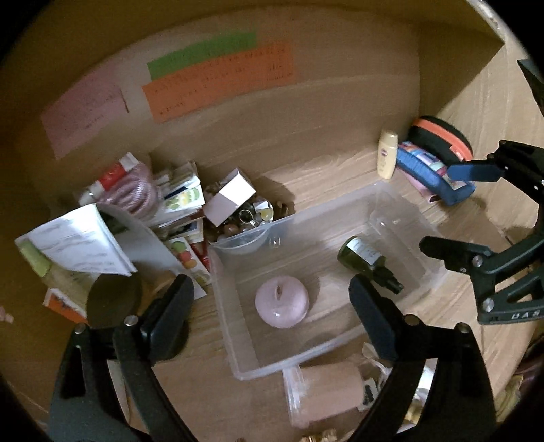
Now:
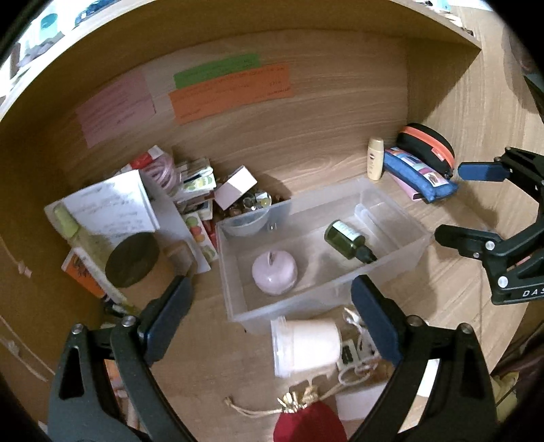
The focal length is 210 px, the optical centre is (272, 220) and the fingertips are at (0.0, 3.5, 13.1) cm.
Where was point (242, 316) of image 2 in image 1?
[250, 373]
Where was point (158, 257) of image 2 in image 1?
[143, 294]
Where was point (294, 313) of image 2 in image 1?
[309, 358]
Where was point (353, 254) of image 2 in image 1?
[372, 278]
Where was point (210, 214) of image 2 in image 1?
[200, 235]
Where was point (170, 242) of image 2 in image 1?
[155, 274]
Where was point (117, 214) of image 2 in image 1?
[84, 254]
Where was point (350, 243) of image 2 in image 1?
[369, 267]
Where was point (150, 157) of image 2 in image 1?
[123, 169]
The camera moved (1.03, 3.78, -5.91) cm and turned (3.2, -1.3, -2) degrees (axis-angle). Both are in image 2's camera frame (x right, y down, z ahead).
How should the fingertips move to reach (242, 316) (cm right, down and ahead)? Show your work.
Match in image 1: (250, 373)
Lens distortion: too large to triangulate
Depth by eye ≈ 18.9 cm
Right of the camera ≈ -2.9 cm
Down from the camera ≈ 9.4 cm
Offset = (right, down, depth) - fingertips = (-2.9, 9.4, 18.9) - (0.0, 3.5, 13.1) = (-2.9, 5.9, 5.8) cm
Between the fingers? no
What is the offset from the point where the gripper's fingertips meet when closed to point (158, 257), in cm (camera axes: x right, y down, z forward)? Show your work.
Match in image 1: (143, 294)
Lens distortion: too large to triangulate
Depth by eye ≈ 22.8 cm
Right of the camera ≈ -13.9 cm
Down from the camera ≈ 4.5 cm
Offset = (right, down, depth) - fingertips = (-13.9, 4.5, 22.8) - (0.0, 3.5, 13.1) = (-13.9, 1.0, 9.7) cm
Between the fingers? no
